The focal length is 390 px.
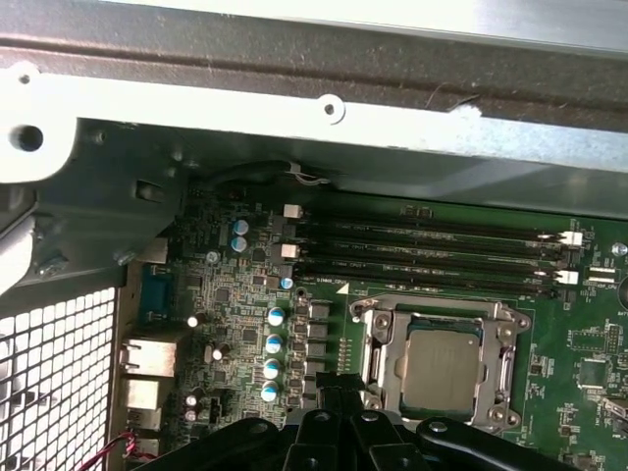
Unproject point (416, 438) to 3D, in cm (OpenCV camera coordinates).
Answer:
(2.9, 5.7, 11.0)

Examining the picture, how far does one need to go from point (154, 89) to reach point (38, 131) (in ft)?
0.076

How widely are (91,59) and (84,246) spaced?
0.066 meters

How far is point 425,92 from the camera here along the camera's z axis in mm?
64

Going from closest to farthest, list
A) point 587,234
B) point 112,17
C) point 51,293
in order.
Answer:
point 112,17, point 51,293, point 587,234

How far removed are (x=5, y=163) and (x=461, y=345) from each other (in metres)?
0.208

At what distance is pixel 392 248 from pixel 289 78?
0.526 feet

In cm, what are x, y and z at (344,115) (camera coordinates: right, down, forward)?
(0.5, -2.1, 6.4)

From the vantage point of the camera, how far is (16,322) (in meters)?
0.114

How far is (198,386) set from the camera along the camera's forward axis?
21.3cm

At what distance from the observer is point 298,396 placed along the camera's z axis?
214mm

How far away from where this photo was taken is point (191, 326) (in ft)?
0.660

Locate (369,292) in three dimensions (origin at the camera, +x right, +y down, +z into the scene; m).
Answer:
(0.031, 0.029, 0.215)

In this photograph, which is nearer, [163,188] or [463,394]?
[163,188]

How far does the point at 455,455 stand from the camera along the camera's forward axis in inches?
4.01

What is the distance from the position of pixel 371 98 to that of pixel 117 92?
1.65 inches

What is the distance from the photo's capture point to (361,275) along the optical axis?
21.4 centimetres

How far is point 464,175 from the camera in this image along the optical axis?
0.149 metres

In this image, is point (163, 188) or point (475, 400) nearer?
point (163, 188)

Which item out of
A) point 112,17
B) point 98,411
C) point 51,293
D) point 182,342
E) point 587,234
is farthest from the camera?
point 587,234

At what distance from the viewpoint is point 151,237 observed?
0.156 m

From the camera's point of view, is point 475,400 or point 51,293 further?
point 475,400

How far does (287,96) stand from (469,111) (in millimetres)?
30
